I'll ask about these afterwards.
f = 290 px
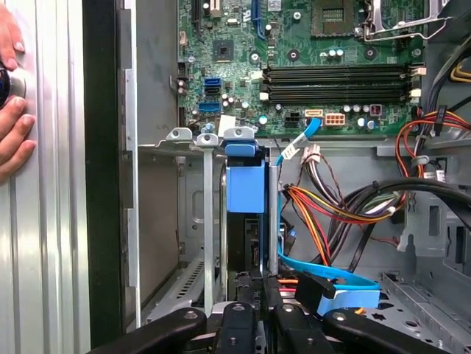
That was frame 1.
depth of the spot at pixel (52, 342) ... 35cm
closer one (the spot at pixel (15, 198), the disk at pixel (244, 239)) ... The disk at pixel (244, 239)
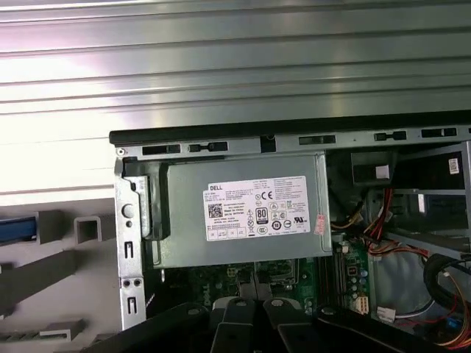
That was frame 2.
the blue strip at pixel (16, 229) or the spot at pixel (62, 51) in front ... The blue strip at pixel (16, 229)
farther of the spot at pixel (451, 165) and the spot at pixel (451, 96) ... The spot at pixel (451, 96)
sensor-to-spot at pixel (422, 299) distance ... 36cm
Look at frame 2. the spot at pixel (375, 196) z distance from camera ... 36cm
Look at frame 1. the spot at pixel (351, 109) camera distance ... 29cm
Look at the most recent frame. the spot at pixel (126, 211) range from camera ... 20cm
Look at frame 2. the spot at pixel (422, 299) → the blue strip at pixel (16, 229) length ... 48cm
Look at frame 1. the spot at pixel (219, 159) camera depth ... 17cm
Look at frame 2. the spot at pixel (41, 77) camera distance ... 37cm
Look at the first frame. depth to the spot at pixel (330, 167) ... 30cm
